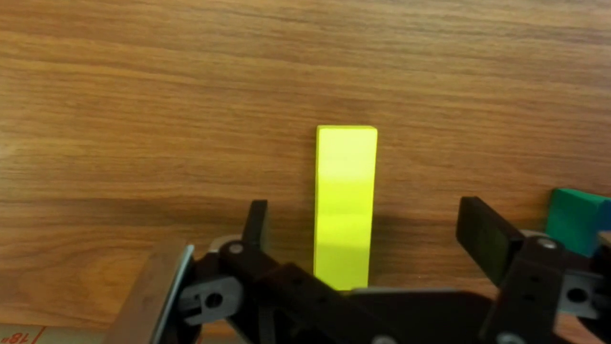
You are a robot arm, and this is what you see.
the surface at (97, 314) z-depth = 0.208 m
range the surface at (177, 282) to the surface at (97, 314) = 0.152 m
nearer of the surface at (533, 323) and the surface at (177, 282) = The surface at (533, 323)
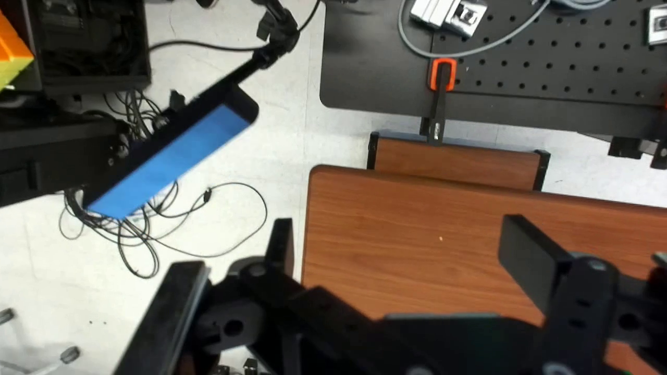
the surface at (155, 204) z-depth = 1.608 m
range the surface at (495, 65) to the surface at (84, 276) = 2.018 m
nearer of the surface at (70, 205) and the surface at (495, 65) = The surface at (495, 65)
